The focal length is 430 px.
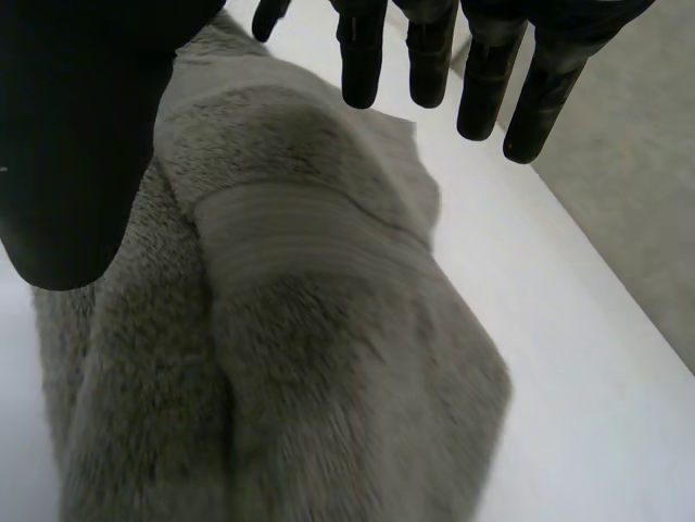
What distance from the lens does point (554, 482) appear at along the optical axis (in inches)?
9.64

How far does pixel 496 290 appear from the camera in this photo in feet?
1.158

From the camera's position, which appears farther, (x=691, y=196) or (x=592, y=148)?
(x=592, y=148)

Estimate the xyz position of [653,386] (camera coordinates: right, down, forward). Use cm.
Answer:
(31.3, 13.0, 42.8)

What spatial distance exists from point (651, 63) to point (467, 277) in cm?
53.3

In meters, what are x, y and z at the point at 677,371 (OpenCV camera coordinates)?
(0.401, 0.137, 0.510)

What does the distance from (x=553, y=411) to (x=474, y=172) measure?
0.304 metres

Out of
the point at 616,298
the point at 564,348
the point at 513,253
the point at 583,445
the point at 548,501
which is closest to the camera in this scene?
the point at 548,501

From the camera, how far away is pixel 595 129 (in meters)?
0.664

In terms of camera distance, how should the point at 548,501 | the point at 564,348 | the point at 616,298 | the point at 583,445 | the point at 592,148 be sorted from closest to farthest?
the point at 548,501
the point at 583,445
the point at 564,348
the point at 616,298
the point at 592,148

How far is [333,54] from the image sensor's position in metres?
0.490

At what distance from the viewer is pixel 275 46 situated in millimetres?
409

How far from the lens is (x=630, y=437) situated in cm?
32.9

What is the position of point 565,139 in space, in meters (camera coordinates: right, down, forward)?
(0.365, -0.194, 0.700)

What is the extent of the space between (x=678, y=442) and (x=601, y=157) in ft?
1.423

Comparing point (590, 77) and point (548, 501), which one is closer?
point (548, 501)

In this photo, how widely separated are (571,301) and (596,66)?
45.1 cm

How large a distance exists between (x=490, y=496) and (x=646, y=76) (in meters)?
0.668

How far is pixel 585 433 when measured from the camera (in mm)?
296

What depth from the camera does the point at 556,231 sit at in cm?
56.9

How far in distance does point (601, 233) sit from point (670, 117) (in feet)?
0.586

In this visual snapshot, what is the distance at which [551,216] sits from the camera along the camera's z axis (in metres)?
0.603

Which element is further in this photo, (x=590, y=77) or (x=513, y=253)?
(x=590, y=77)
